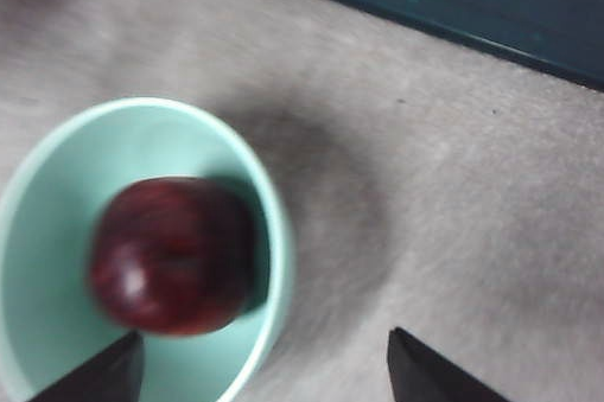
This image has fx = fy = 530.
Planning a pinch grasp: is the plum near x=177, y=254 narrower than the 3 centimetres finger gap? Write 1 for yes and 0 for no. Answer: 0
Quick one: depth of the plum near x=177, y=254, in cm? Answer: 17.2 centimetres
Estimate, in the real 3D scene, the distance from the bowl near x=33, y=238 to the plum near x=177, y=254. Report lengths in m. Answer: 0.065 metres
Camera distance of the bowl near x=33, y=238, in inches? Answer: 7.9 inches
